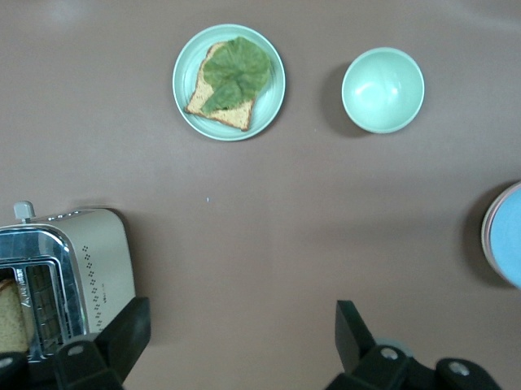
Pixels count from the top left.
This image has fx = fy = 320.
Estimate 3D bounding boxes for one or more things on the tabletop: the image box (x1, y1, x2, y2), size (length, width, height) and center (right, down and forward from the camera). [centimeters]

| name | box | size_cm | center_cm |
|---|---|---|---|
| mint green bowl | [342, 47, 424, 133] | [13.7, 13.3, 3.7] | [20.9, -17.8, 55.0] |
| mint green plate | [173, 24, 286, 141] | [20.0, 19.6, 1.6] | [-5.6, -20.0, 56.9] |

